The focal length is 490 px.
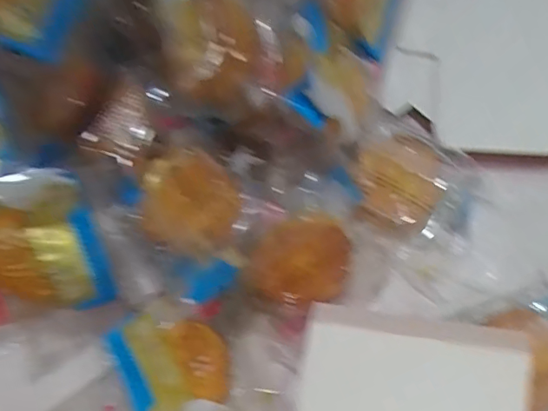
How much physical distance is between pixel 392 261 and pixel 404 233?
2.0 cm

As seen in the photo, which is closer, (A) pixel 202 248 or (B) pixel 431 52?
(A) pixel 202 248

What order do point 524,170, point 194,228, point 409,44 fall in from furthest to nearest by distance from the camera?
1. point 409,44
2. point 524,170
3. point 194,228

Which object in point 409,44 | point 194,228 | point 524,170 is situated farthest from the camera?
point 409,44

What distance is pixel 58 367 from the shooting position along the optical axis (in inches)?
13.58

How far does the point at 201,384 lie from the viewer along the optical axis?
0.959ft

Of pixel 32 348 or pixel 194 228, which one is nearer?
pixel 194 228

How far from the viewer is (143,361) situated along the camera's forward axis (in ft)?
1.020

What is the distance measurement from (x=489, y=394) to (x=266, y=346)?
0.143 m

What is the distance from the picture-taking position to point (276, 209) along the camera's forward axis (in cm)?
29.4

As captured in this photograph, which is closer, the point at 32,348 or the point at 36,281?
the point at 36,281

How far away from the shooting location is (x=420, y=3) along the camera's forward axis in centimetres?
38.9

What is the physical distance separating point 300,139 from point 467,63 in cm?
13.6

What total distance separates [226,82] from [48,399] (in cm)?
24.5

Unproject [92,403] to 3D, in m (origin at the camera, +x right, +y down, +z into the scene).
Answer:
(-0.124, 0.136, 0.335)

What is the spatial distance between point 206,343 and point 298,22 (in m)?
0.223

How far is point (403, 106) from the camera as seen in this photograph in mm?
368

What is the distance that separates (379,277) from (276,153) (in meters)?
0.121

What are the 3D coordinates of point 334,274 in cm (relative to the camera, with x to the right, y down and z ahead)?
(3.8, 4.3, 30.4)

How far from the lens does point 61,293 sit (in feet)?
1.026

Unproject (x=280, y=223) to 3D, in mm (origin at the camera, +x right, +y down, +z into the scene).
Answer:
(4, 12, 299)

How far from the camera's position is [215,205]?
289mm

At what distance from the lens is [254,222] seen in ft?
0.970
